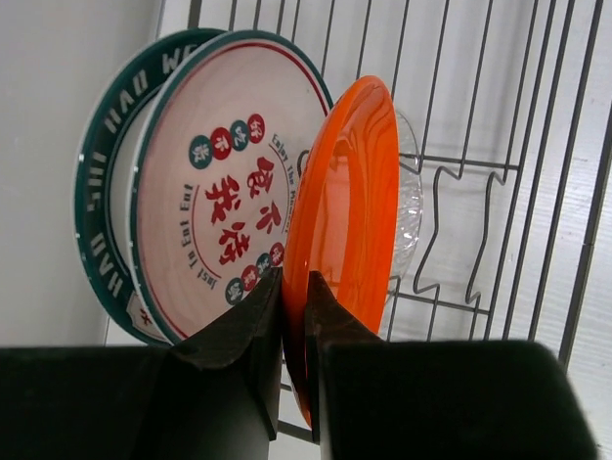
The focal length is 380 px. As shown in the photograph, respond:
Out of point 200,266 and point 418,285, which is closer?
point 200,266

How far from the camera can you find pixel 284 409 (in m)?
0.353

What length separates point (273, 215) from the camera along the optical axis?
275 mm

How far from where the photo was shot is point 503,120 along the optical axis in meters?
0.296

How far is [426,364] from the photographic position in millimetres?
33

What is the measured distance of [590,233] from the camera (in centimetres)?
28.0

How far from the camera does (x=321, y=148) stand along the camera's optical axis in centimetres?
12.4

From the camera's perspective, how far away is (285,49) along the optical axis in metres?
0.229

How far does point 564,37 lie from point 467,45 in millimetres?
67

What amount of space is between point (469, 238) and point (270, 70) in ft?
0.649

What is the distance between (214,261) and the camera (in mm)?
232

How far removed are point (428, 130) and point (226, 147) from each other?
6.84 inches

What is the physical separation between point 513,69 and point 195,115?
0.810ft

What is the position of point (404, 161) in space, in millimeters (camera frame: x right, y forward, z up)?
(81, 315, 56)

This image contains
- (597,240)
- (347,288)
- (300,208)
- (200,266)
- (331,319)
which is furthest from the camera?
(597,240)

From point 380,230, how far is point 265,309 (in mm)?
133

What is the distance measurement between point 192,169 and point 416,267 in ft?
0.653

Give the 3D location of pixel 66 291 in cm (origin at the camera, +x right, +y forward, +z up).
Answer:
(-25.8, 41.0, -6.6)

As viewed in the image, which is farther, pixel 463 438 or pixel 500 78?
pixel 500 78

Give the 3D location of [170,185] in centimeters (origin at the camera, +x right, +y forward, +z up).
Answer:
(-6.8, 19.3, 2.2)

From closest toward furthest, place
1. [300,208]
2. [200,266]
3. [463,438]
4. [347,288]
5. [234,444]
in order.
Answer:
[463,438]
[234,444]
[300,208]
[347,288]
[200,266]

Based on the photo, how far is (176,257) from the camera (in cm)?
20.3
